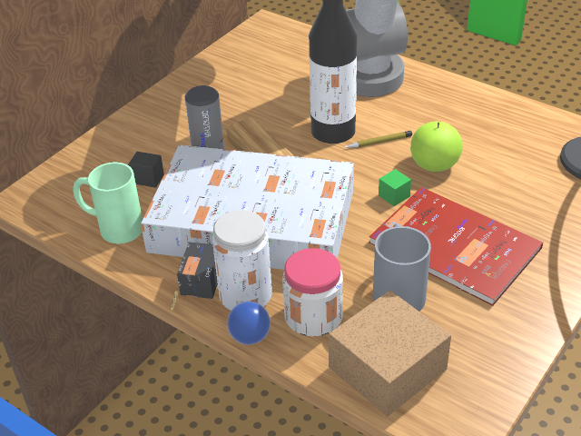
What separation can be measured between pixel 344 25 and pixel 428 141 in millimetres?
219

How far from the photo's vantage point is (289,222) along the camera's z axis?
1289 mm

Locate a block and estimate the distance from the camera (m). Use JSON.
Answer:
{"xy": [394, 187], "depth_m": 1.376}

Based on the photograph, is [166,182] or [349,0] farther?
[349,0]

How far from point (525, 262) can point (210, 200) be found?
460 millimetres

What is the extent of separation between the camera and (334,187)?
1.342 m

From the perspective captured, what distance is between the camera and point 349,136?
4.998 feet

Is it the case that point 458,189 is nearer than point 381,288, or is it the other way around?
point 381,288

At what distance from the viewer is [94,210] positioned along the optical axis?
1.369m

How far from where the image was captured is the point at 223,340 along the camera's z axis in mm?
1208

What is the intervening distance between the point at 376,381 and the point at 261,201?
1.166 feet

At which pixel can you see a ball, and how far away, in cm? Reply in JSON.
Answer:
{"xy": [249, 322], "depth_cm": 116.3}

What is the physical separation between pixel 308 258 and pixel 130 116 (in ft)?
1.855

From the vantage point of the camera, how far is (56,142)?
1587 mm

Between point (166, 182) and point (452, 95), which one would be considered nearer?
point (166, 182)

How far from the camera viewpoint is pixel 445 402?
1.121 m

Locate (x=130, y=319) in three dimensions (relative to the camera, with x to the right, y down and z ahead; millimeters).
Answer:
(-350, 221, 1982)

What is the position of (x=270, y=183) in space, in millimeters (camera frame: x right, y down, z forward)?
(-29, -51, 1353)

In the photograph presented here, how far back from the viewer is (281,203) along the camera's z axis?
1319 millimetres
